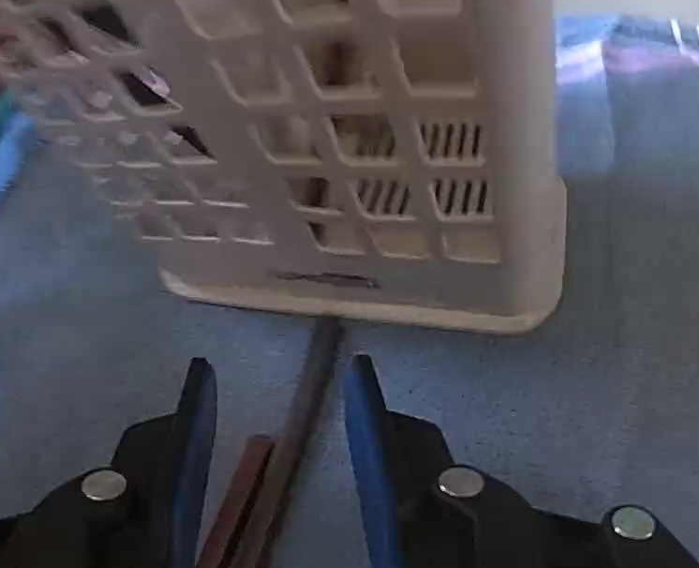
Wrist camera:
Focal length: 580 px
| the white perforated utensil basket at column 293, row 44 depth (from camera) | 89 millimetres |
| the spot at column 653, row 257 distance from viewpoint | 148 millimetres |
